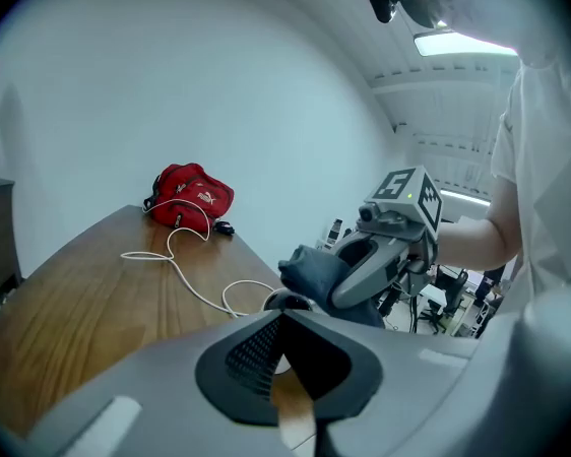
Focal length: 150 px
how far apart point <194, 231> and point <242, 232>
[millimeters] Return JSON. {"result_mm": 496}
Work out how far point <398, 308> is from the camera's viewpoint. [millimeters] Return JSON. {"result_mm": 2222}
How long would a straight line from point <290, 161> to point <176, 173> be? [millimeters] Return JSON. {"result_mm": 829}
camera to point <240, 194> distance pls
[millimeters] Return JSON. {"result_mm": 1008}
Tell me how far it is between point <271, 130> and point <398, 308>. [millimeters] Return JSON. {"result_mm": 3242}
